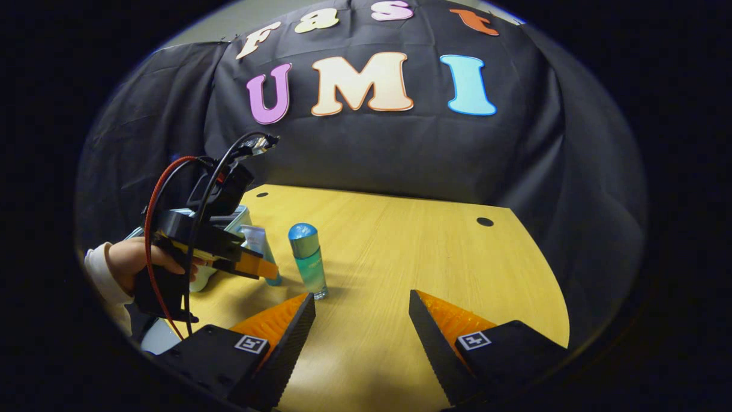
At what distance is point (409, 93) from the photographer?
56.4cm

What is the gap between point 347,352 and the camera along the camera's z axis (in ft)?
0.610

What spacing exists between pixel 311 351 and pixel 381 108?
0.761 meters

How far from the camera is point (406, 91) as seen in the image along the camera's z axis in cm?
56.3

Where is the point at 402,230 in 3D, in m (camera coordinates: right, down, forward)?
(0.095, 0.073, 0.492)

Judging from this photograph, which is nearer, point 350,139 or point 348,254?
point 348,254

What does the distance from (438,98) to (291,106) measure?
1.894 feet

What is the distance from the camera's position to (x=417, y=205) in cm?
65.1

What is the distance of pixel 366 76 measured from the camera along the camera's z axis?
569 mm

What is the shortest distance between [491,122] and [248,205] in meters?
1.006

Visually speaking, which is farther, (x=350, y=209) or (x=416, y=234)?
(x=350, y=209)

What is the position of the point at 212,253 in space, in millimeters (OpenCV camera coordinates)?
(-159, 54, 148)

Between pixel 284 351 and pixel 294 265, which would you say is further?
pixel 294 265

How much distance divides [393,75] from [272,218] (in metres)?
0.712

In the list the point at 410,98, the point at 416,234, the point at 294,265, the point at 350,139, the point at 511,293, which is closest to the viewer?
the point at 511,293

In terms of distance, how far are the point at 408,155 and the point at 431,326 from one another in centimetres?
64.4

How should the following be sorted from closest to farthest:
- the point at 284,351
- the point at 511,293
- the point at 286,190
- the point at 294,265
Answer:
the point at 284,351
the point at 511,293
the point at 294,265
the point at 286,190

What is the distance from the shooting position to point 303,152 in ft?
2.473

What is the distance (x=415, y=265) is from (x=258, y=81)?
1.070m

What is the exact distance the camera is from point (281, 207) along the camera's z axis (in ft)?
2.154

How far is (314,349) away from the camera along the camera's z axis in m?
0.186

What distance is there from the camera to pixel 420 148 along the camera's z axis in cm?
63.4

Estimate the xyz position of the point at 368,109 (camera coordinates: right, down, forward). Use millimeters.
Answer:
(10, -397, 618)
